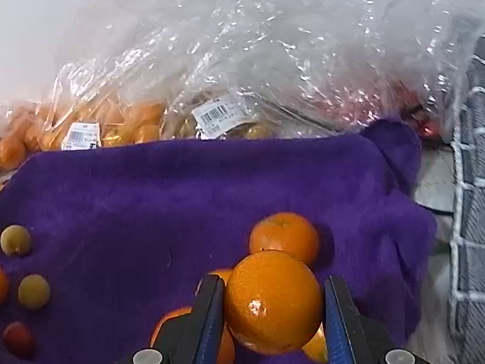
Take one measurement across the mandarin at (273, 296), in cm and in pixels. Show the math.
Real span ~ 3.2 cm
Endpoints: (273, 250), (273, 354)
Span in the image = 354 - 250 = 104 px
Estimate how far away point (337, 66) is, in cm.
31.8
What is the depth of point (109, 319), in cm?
21.9
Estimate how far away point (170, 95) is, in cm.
38.0
